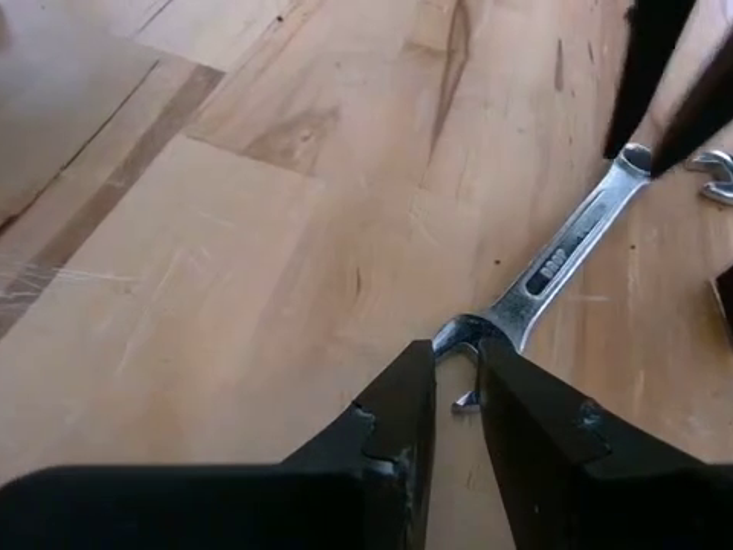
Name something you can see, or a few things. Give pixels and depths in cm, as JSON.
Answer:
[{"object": "silver wrench", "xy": [552, 262], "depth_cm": 14.2}]

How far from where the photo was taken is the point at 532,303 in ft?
0.437

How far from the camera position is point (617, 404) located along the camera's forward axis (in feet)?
0.408

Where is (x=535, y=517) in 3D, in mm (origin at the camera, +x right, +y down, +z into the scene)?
(25, 35, 69)

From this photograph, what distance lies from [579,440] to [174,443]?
89 millimetres

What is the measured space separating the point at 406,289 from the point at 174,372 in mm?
62

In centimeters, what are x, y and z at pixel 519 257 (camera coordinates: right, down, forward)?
(4.7, -0.5, 14.7)

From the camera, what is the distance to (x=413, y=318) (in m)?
0.133

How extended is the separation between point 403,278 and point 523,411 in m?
0.070

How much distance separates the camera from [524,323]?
0.130 m

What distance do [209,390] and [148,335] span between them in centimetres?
2.1

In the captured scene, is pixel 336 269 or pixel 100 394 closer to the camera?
pixel 100 394

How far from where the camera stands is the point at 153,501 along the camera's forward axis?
35 millimetres

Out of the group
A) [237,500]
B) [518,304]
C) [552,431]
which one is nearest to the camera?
[237,500]

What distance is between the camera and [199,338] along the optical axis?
126 mm

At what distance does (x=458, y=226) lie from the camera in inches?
5.95

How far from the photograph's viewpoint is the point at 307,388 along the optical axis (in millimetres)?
121
